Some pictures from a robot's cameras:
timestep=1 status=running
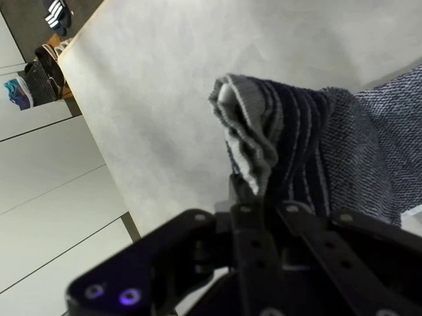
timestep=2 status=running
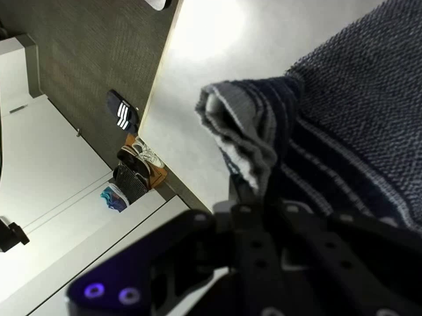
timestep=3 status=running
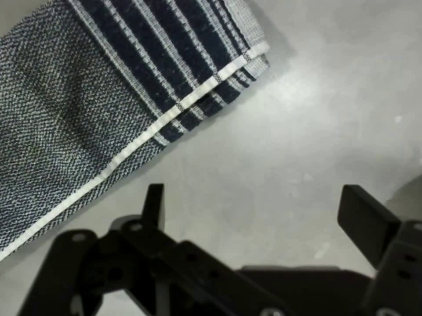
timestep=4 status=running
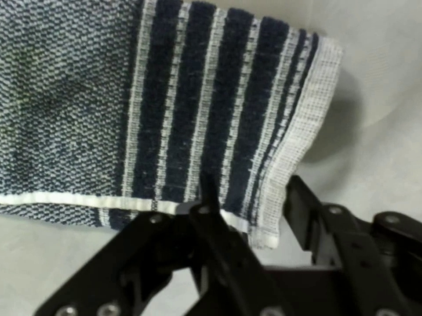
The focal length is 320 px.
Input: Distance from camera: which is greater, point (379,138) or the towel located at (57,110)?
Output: point (379,138)
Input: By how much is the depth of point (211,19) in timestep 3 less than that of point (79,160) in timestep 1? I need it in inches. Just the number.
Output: 74.3
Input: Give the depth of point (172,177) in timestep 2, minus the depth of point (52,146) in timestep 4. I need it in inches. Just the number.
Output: 82.0
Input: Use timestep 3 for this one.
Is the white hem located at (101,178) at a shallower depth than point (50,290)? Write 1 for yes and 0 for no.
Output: 0
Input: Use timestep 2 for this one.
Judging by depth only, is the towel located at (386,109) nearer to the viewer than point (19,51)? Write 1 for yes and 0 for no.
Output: 1
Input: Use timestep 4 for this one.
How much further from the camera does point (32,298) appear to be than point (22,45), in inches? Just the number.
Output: 2.4
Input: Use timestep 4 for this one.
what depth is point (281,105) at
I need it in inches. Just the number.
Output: 7.0
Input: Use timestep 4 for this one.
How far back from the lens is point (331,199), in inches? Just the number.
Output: 8.9
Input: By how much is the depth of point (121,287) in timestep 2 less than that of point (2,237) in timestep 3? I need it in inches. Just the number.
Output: 8.0
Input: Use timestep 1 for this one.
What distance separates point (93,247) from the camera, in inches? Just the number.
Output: 80.8
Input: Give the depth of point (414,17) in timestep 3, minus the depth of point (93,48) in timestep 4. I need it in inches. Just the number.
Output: 4.4
